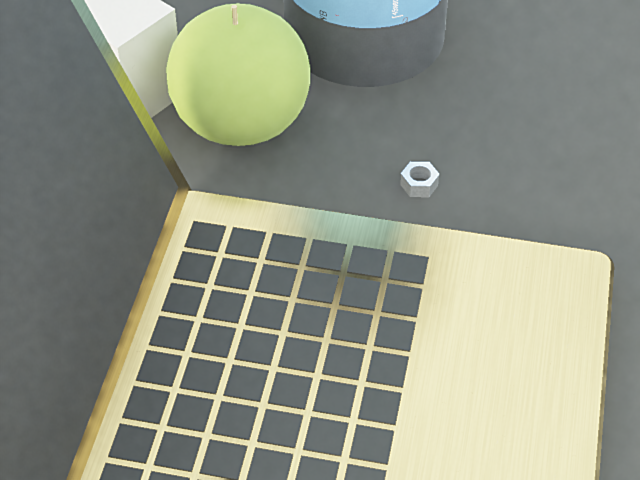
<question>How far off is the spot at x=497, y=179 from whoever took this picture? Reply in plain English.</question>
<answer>Approximately 638 mm.</answer>
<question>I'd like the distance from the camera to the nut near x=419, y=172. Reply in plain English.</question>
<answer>The depth is 636 mm.</answer>
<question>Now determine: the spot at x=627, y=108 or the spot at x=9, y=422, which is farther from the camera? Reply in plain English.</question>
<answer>My answer is the spot at x=627, y=108.</answer>
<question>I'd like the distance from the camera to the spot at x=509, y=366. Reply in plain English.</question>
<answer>About 549 mm.</answer>
